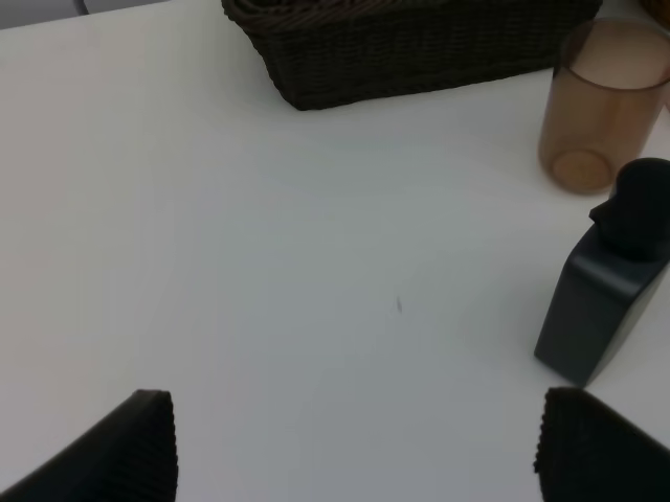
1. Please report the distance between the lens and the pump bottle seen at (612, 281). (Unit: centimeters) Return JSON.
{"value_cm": 28}
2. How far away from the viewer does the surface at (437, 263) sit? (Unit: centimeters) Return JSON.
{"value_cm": 41}
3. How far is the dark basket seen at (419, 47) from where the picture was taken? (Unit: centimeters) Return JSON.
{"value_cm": 46}
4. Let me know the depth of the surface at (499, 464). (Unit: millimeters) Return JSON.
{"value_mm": 329}
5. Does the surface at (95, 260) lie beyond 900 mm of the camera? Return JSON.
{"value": false}
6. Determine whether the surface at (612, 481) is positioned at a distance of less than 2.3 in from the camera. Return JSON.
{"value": false}
